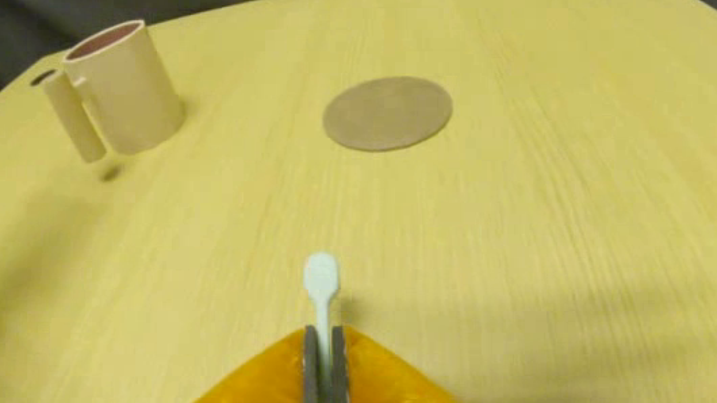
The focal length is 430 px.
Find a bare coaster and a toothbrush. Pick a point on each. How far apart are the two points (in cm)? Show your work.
Bare coaster: pixel (388, 112), depth ≈ 32.5 cm
Toothbrush: pixel (321, 279), depth ≈ 14.5 cm
Offset in the image plane ≈ 9.0 cm
Depth offset = 32.5 - 14.5 = 18.0 cm
Total distance = √(offset in the image plane² + depth offset²) = √(9.0² + 18.0²) = 20.1 cm
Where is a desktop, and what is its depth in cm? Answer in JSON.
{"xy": [572, 208], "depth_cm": 21.2}
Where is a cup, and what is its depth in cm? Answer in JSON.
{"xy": [123, 83], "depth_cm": 31.0}
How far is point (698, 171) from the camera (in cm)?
20.2
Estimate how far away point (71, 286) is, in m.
0.232
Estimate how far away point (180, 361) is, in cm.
17.9
